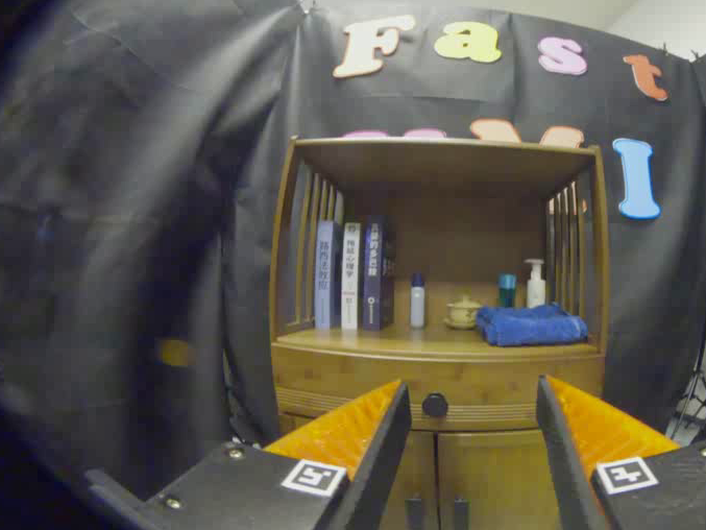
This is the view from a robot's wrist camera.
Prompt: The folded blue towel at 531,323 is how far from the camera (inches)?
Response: 19.8 in

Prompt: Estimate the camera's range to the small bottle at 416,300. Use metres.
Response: 0.760 m

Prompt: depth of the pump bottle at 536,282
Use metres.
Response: 0.700 m

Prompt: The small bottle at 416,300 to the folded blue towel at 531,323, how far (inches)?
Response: 11.7 in

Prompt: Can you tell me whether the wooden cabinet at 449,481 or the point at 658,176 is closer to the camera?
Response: The wooden cabinet at 449,481

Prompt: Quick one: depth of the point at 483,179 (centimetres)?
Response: 69.0 cm

